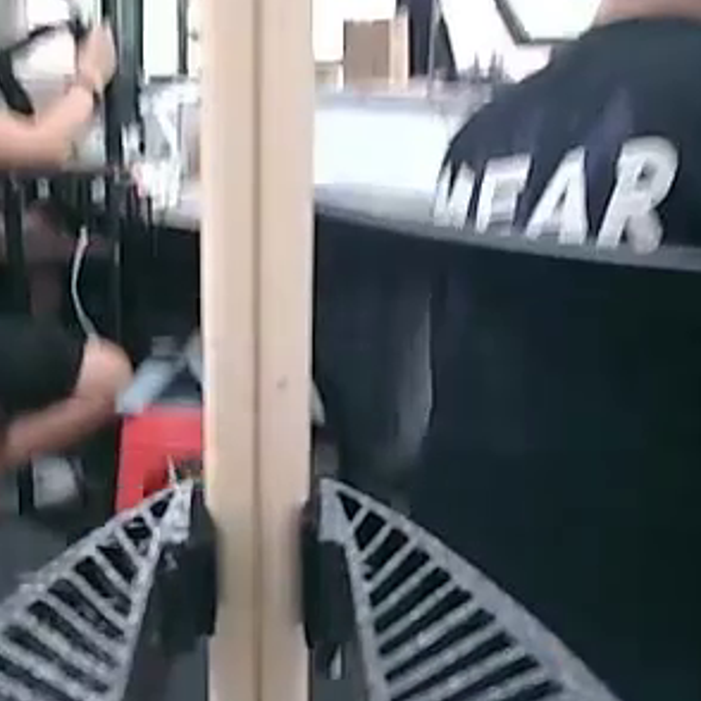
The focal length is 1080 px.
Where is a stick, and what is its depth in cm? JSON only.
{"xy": [261, 122], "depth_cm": 12.1}
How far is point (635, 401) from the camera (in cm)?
61.4
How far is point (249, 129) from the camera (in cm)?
12.1
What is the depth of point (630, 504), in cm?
62.3
